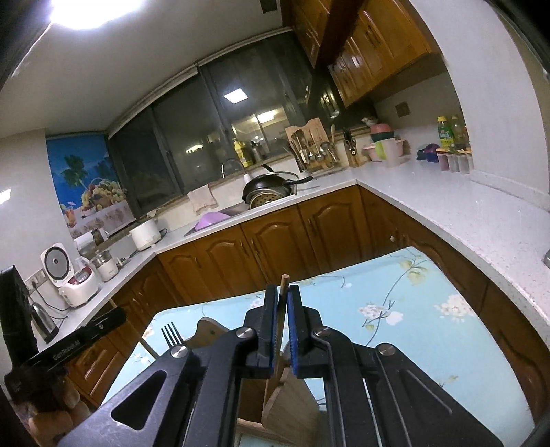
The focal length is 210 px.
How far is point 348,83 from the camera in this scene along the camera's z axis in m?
1.129

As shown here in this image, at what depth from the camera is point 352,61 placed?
34.92 inches

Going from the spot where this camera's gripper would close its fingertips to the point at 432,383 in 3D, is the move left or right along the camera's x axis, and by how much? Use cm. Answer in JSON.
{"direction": "right", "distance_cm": 5.0}

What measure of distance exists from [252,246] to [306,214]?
0.377 m

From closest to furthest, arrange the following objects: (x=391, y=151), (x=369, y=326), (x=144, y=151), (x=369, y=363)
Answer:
(x=369, y=363), (x=369, y=326), (x=391, y=151), (x=144, y=151)

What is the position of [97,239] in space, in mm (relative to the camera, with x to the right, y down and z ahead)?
(-1548, 32, 1313)

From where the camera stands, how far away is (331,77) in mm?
1429

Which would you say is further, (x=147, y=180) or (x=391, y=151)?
(x=147, y=180)

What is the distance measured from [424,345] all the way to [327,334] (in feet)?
0.872

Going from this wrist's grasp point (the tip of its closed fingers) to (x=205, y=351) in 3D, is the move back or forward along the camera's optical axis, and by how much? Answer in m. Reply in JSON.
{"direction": "back", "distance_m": 0.058}

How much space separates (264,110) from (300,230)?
1142mm

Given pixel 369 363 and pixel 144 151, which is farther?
pixel 144 151

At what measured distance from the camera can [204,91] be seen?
1.545m

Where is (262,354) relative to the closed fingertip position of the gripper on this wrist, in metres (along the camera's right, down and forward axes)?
(-0.008, 0.008, -0.058)

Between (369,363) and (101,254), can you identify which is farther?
(101,254)

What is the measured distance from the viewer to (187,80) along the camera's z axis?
4.892 ft

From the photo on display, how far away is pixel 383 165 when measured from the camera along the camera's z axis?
3.739ft

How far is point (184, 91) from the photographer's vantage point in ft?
5.061

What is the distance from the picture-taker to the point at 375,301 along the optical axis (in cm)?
34.8

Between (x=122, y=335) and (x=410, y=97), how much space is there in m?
2.205

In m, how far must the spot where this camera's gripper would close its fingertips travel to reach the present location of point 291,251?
1.135

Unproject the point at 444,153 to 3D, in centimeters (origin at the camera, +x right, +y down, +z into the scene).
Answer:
(68.1, -33.9, 62.7)

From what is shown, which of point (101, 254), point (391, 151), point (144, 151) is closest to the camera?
point (391, 151)

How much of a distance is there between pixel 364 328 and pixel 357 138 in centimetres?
150.7

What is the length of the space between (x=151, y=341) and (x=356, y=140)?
1.686 metres

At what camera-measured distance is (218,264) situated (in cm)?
133.6

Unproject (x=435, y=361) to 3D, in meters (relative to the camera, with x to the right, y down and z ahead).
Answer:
(0.211, 0.169, 0.189)
